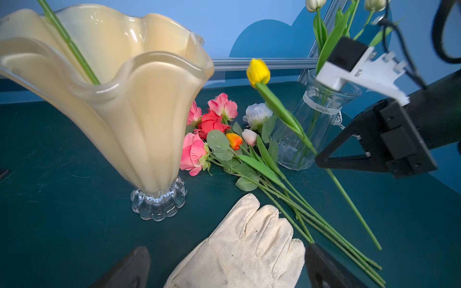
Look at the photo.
[request] For the fingers to point straight at the cloth glove located at [250, 254], how much horizontal and vertical travel is needed in centimeters? No need to be exact.
[reply] 3 cm right / 15 cm down
[request] How long is a straight line from the fingertips to the orange tulip located at [236, 141] in centimeters? No need to be exact.
[reply] 26 cm
[request] What's the distance to the cloth glove located at [250, 254] from the camera position in centimeters? No need to be exact.
[reply] 24 cm
